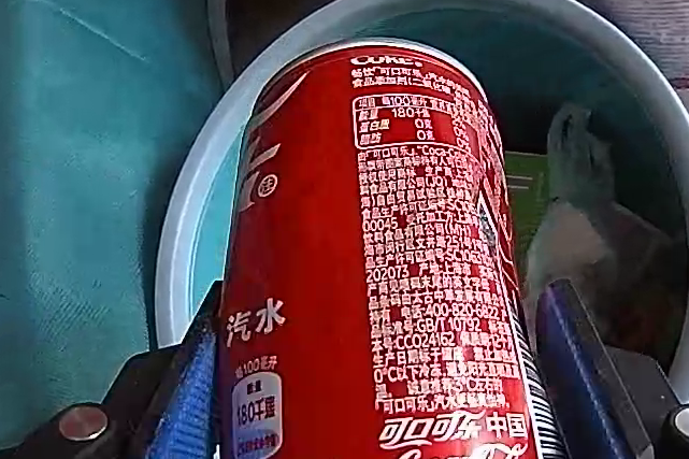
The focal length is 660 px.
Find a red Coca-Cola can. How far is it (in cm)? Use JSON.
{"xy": [387, 432], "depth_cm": 7.7}
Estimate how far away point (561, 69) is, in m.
0.259
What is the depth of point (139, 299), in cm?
27.6
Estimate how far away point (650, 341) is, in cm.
25.1
